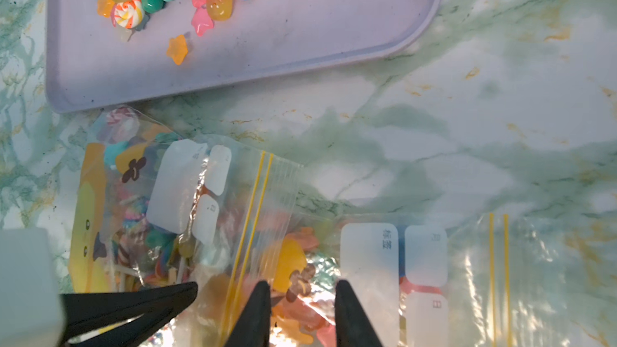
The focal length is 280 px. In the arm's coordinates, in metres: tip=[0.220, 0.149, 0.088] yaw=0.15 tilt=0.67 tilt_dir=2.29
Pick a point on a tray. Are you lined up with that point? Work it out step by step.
Tray: pixel (346, 2)
Going straight down, the gripper lands at: (337, 251)
Offset right in the picture: about 0.002 m
Offset up in the picture: about 0.138 m
Picture right, in the arm's axes = (cos(yaw), sin(yaw)) = (cos(0.15), sin(0.15)) = (0.989, 0.149)
Picture up, in the arm's axes = (-sin(yaw), cos(yaw)) = (-0.149, 0.989)
Move = offset right * picture right + offset up * picture up = 0.002 * (0.989, 0.149) + 0.138 * (-0.149, 0.989) = (-0.019, 0.137) m
New position = tip + move = (0.220, 0.149) + (-0.019, 0.137) = (0.201, 0.286) m
Length of the move = sqrt((-0.019)^2 + 0.137^2) = 0.138 m
Lined up (within 0.02 m)? 0.138 >= 0.02, so no
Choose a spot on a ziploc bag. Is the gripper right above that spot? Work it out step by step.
Ziploc bag: pixel (450, 308)
Going straight down, the gripper lands at: (337, 251)
Offset right in the picture: about 0.052 m
Offset up in the picture: about -0.021 m
Picture right, in the arm's axes = (cos(yaw), sin(yaw)) = (cos(0.15), sin(0.15)) = (0.989, 0.149)
Picture up, in the arm's axes = (-sin(yaw), cos(yaw)) = (-0.149, 0.989)
Move = offset right * picture right + offset up * picture up = 0.052 * (0.989, 0.149) + (-0.021) * (-0.149, 0.989) = (0.055, -0.013) m
New position = tip + move = (0.220, 0.149) + (0.055, -0.013) = (0.275, 0.136) m
Length of the move = sqrt(0.055^2 + (-0.013)^2) = 0.057 m
Lined up (within 0.02 m)? 0.057 >= 0.02, so no
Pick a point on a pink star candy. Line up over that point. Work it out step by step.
Pink star candy: pixel (203, 24)
Going straight down, the gripper lands at: (337, 251)
Offset right in the picture: about -0.113 m
Offset up in the picture: about 0.145 m
Picture right, in the arm's axes = (cos(yaw), sin(yaw)) = (cos(0.15), sin(0.15)) = (0.989, 0.149)
Picture up, in the arm's axes = (-sin(yaw), cos(yaw)) = (-0.149, 0.989)
Move = offset right * picture right + offset up * picture up = -0.113 * (0.989, 0.149) + 0.145 * (-0.149, 0.989) = (-0.133, 0.127) m
New position = tip + move = (0.220, 0.149) + (-0.133, 0.127) = (0.087, 0.276) m
Length of the move = sqrt((-0.133)^2 + 0.127^2) = 0.184 m
Lined up before moving (within 0.02 m)? 0.184 >= 0.02, so no
